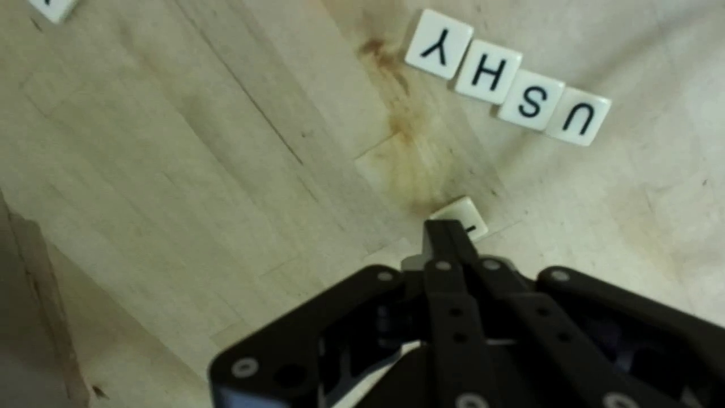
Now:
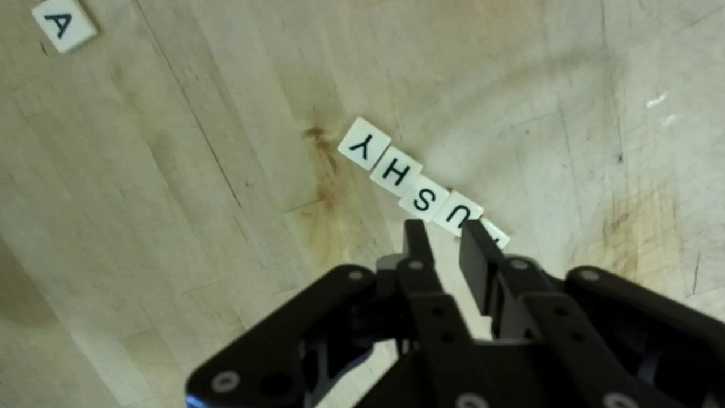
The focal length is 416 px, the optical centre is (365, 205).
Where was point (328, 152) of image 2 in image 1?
[393, 68]
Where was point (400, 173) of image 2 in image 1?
[494, 73]
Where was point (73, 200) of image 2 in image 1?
[120, 197]
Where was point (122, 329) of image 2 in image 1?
[209, 326]
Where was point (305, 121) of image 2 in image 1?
[357, 34]
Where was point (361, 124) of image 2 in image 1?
[430, 18]
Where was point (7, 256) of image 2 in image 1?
[75, 271]
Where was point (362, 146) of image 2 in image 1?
[437, 48]
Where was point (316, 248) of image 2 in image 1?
[402, 194]
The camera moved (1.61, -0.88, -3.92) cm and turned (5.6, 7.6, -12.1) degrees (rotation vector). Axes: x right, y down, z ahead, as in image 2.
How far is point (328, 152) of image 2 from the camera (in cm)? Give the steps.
Match in image 1: (393, 68)
Lens distortion: small
Without the rotation = (393, 68) rotated by (-5.6, -7.6, 12.1) degrees = (361, 115)
Parallax in y = 115 - 152 = -37 px
Pixels from centre = 115 - 205 = -90 px
Depth = (focal length · move down - pixels from centre · move ahead) / parallax = (416 · (-0.88) - (-90) · (-3.92)) / (-37) = (-366.08 - 352.8) / (-37) = -718.88 / (-37) = 19.4 cm
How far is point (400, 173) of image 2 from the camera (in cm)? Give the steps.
Match in image 1: (494, 73)
Lens distortion: small
Without the rotation = (494, 73) rotated by (-5.6, -7.6, 12.1) degrees = (453, 142)
Parallax in x = 453 - 400 = 53 px
Pixels from centre = 453 - 365 = 88 px
Depth = (focal length · move right - pixels from centre · move ahead) / parallax = (416 · 1.61 - 88 · (-3.92)) / 53 = (669.76 - (-344.96)) / 53 = 1014.72 / 53 = 19.1 cm
